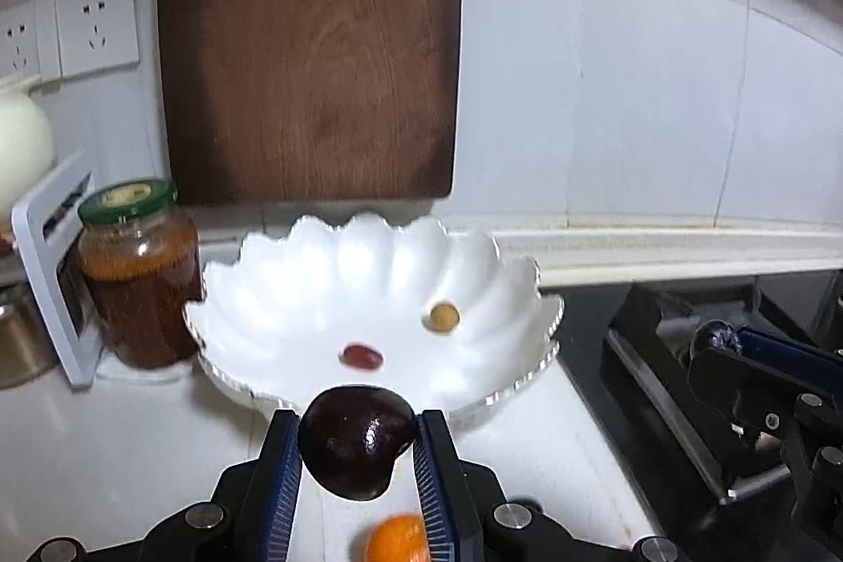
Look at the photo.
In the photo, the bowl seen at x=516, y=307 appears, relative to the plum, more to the right.
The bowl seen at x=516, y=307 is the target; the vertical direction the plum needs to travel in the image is up.
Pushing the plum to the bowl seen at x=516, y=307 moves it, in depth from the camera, farther
